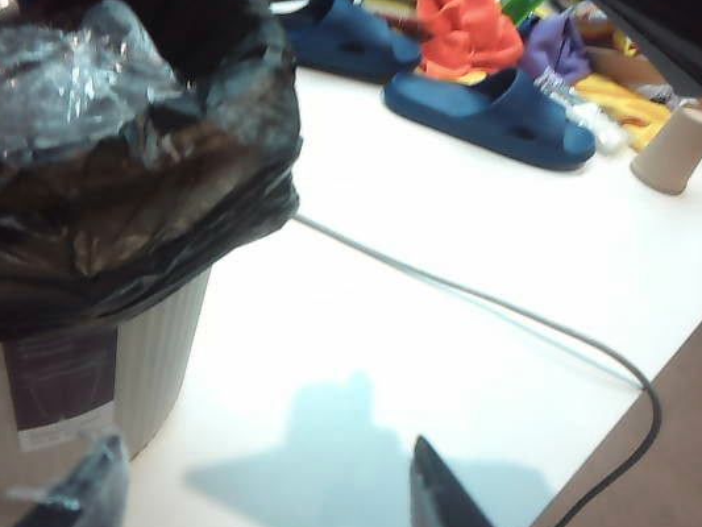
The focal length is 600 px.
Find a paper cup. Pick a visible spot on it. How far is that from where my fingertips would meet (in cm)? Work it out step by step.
Where the fingertips would meet: at (264, 461), depth: about 9.5 cm
Paper cup: at (676, 146), depth: about 75.6 cm
Forward = object depth - fingertip depth = 75.6 - 9.5 = 66.1 cm
Right of the fingertips: about 45.3 cm
Down from the fingertips: about -13.2 cm
Straight-line distance = sqrt(forward^2 + right^2 + down^2) = sqrt(66.1^2 + 45.3^2 + (-13.2)^2) = 81.2 cm
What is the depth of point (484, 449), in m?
0.44
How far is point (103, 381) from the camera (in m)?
0.27
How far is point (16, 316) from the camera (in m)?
0.16
